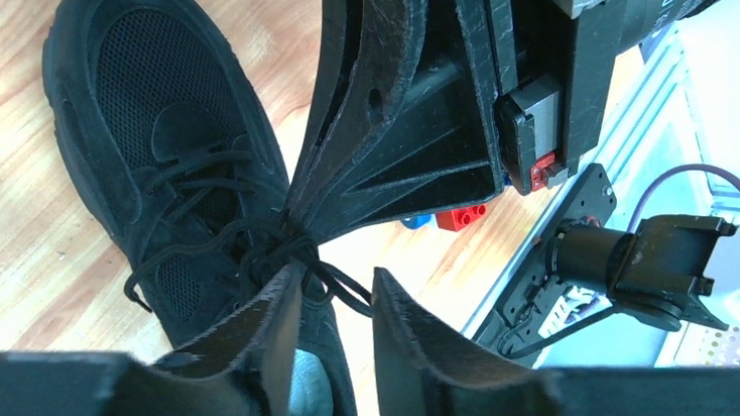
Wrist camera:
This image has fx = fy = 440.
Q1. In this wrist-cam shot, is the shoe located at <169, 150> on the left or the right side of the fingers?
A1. The answer is left.

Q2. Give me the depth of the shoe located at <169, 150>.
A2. That's 17.9 centimetres.

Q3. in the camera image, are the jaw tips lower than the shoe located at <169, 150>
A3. Yes.

